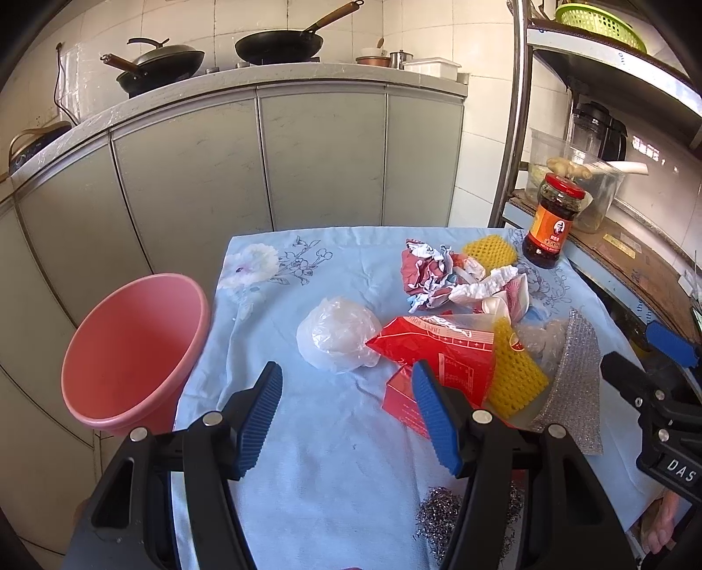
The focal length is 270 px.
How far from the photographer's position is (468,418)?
76mm

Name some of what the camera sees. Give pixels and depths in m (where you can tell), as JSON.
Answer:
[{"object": "pink bin", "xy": [132, 351], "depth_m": 0.306}, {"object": "desk", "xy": [272, 439]}, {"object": "crumpled white plastic bag", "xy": [336, 340], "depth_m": 0.187}, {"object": "red foil packet", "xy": [439, 351], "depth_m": 0.163}]

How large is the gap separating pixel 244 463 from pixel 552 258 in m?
0.434

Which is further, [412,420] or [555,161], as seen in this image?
[555,161]

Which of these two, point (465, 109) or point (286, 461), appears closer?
point (286, 461)

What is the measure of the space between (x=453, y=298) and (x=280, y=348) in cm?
15.7

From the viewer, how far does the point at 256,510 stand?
5.04 inches

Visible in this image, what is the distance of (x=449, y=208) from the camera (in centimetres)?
109.9

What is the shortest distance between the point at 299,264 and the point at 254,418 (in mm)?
253

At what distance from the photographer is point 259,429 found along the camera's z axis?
0.083 m

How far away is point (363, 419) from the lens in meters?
0.186

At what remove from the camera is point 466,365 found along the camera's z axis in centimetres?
15.4

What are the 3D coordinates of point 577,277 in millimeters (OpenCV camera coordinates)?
(350, -30, 306)

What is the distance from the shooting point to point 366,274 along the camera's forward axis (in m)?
0.313

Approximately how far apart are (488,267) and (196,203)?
69.3 cm

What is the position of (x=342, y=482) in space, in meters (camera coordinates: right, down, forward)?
(-0.005, 0.122, 0.149)

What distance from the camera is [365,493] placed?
0.143 metres

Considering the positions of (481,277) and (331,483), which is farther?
(481,277)
